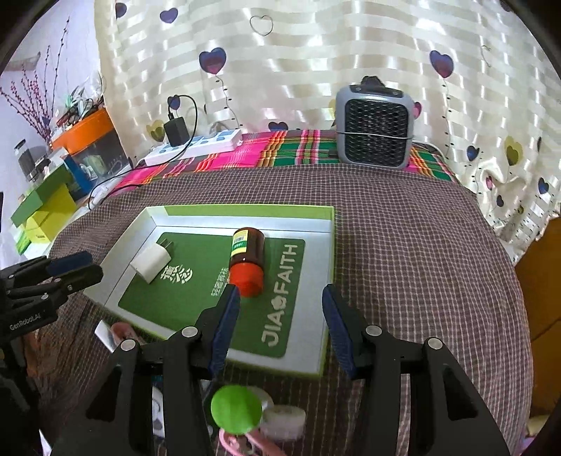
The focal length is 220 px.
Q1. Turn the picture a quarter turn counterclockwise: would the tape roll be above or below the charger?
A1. above

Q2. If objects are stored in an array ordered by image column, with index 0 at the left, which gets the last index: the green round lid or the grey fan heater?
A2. the grey fan heater

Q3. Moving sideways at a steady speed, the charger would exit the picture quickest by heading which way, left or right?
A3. left

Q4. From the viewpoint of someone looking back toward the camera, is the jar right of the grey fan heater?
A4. yes

